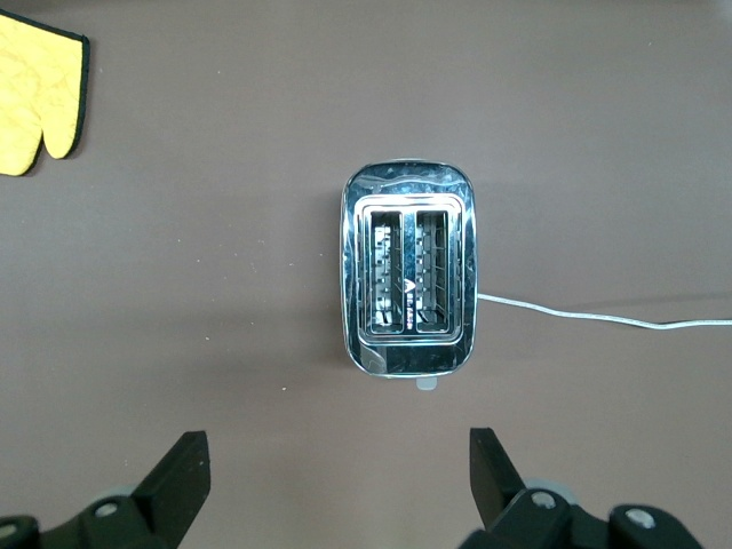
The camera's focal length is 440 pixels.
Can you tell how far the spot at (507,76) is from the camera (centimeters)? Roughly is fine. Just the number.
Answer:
65
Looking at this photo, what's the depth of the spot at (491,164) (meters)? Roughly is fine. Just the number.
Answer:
0.66
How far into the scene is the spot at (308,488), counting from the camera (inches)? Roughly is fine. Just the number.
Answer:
28
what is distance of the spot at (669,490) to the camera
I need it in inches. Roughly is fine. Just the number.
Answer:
28
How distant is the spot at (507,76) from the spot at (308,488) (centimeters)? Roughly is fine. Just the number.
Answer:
71
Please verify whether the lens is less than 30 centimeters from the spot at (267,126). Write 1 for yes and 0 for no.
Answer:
0
